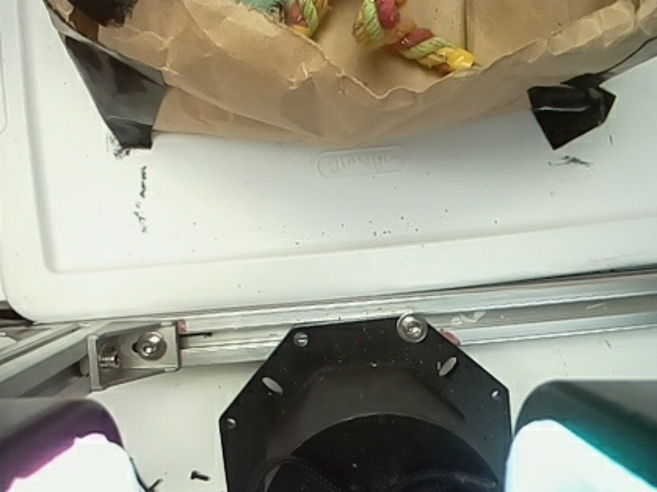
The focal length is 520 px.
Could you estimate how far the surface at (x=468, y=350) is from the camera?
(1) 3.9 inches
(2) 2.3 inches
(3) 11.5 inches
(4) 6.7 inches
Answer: (3) 11.5 inches
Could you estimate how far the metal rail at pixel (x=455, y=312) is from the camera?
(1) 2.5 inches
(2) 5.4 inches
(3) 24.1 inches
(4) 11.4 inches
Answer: (4) 11.4 inches
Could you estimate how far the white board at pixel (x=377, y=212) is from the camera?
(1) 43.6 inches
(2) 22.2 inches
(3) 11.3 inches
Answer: (3) 11.3 inches
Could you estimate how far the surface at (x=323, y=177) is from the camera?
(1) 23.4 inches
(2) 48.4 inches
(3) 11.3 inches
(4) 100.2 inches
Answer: (3) 11.3 inches
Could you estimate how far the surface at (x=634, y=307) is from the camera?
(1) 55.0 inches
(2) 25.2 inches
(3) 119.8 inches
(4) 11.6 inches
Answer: (4) 11.6 inches
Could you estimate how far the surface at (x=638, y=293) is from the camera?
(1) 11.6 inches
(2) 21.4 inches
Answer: (1) 11.6 inches
